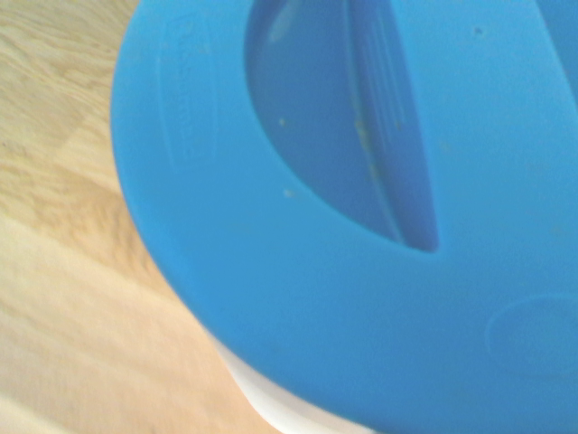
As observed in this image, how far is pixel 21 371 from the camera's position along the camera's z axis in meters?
0.341

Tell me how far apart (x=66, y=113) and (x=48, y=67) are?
43mm

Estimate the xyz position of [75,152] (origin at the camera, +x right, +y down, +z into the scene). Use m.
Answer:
(-0.153, -0.042, 0.393)

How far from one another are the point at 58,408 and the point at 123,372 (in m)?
0.042

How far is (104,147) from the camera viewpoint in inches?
15.53

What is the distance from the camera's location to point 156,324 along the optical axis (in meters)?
0.354

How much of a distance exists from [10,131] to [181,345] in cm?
20.0

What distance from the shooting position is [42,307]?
0.355 meters

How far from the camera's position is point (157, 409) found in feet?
1.107

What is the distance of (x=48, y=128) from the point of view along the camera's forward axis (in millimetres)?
399

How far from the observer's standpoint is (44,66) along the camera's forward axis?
41.6 cm

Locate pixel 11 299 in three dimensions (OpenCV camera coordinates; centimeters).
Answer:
(-17.9, 5.6, 35.6)

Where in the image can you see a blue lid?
[361,199]

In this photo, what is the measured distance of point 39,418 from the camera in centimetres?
33.3

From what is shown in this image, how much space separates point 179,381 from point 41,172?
175 millimetres
